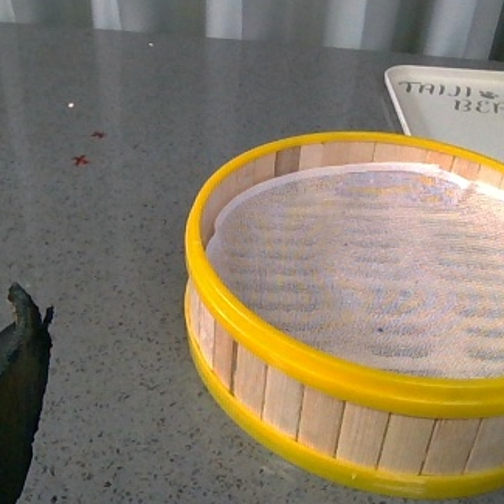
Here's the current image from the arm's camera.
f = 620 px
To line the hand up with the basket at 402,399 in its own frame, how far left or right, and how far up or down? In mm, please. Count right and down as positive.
[+50, +109]
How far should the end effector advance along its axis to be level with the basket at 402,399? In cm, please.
8.6
